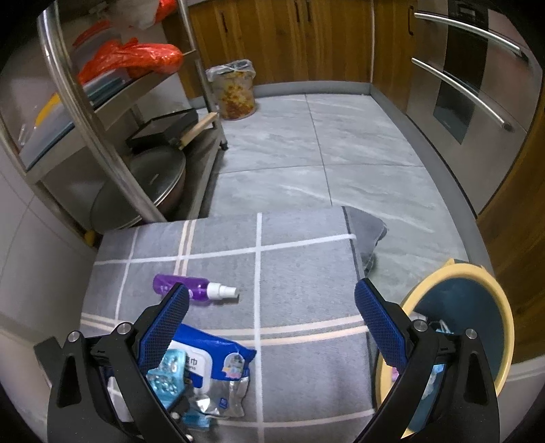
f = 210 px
point-to-point distance point (247, 170)–the grey checked rug at (300, 273) (cm)	57.5
estimated 3D distance, point (300, 97) to point (145, 215) (cm)	116.0
camera-to-point (344, 208) distance (cm)	31.8
range delta point (314, 182) minus point (145, 215) (cm)	33.3
